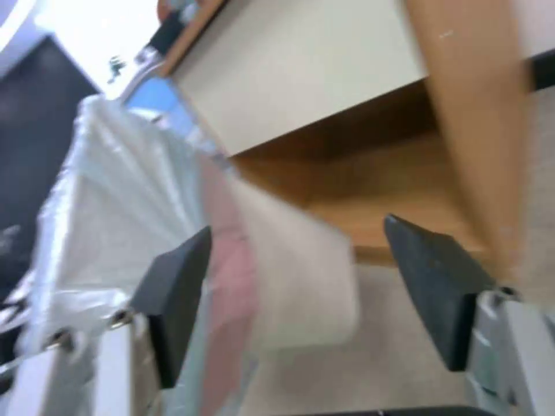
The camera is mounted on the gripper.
**Question:** Depth ordering question: the spot at (504, 264) in front of the spot at (459, 57) relative to the camera?
**Answer:** no

**Question:** What's the camera's distance to the spot at (355, 230)?
**Answer:** ~534 mm

**Question:** i need the depth for the spot at (497, 67)
**Answer:** ~404 mm

**Question:** Work out how far the spot at (520, 269) is from the camera's viewpoint.
**Answer:** ~382 mm

